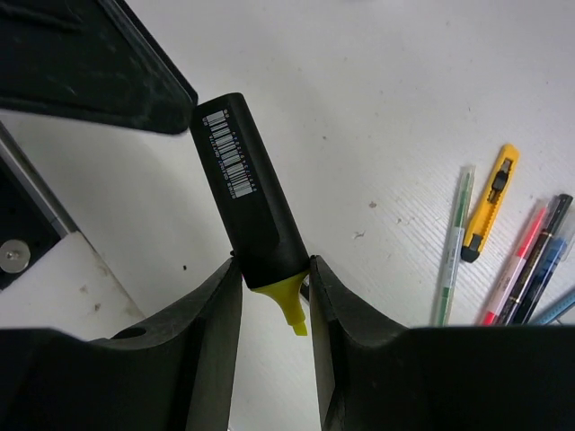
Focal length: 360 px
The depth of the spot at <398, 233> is 28.9 centimeters.
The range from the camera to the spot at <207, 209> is 30.6 centimeters.
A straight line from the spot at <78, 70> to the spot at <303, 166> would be 21.9 centimeters long.
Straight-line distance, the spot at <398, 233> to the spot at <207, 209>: 16.1 centimeters.
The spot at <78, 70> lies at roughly 9.4 centimeters from the camera.
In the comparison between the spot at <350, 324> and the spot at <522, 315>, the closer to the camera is the spot at <350, 324>.
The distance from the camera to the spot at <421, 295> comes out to 28.2 centimeters.
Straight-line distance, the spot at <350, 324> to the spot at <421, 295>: 22.7 centimeters.
